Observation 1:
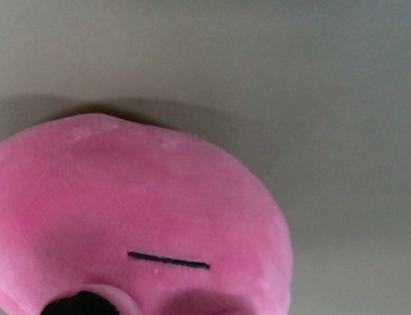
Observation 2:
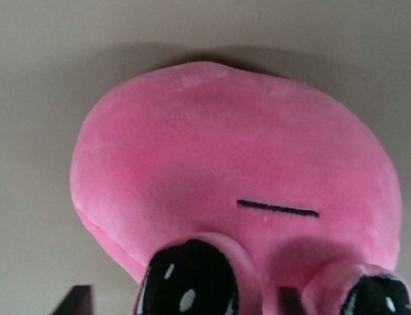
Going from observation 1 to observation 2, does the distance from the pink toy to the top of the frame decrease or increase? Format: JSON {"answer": "decrease"}
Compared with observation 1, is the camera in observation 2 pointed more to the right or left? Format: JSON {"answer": "left"}
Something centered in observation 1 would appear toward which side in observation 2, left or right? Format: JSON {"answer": "right"}
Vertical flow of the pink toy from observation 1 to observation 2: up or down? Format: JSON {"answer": "up"}
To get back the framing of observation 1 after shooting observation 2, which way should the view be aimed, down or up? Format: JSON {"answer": "up"}
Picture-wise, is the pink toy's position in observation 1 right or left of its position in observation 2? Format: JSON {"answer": "left"}
